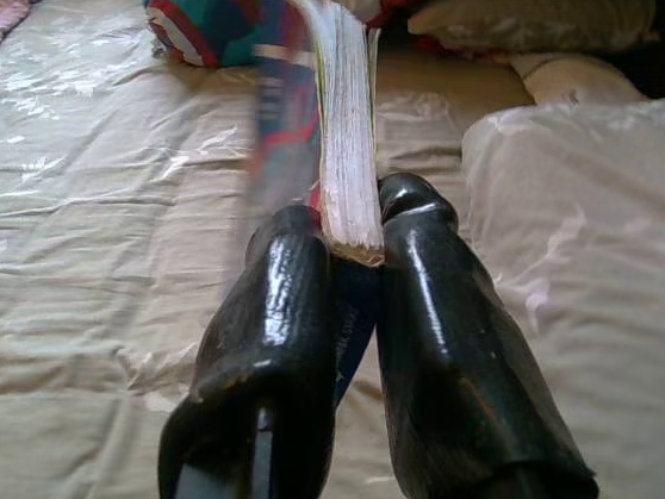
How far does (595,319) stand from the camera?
38.2 centimetres

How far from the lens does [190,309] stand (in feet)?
1.607

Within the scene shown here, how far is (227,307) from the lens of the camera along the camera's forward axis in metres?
0.069

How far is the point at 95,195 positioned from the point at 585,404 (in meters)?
0.589

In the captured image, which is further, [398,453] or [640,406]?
[640,406]

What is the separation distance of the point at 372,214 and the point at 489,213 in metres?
0.472

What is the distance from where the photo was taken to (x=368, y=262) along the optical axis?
78 mm

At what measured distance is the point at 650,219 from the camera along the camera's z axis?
1.437ft

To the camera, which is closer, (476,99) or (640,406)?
(640,406)

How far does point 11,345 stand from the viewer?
0.456 metres

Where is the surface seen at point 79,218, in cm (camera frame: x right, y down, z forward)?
(-31.4, -3.8, 58.1)

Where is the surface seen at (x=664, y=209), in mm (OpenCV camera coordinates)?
(311, -38, 444)

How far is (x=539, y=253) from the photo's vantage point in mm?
446

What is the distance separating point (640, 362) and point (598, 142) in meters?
0.273

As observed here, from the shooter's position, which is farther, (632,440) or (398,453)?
(632,440)

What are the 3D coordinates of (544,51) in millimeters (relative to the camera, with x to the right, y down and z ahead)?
(367, -344, 822)

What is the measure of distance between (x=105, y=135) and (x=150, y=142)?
75mm

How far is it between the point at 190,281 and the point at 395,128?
1.277 feet

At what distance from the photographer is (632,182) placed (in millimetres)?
472

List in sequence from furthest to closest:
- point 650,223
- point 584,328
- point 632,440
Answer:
point 650,223 > point 584,328 > point 632,440

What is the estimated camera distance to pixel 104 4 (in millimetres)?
1014

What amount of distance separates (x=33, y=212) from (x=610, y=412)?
0.645m

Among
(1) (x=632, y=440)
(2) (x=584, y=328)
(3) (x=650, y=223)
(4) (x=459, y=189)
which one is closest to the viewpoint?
(1) (x=632, y=440)
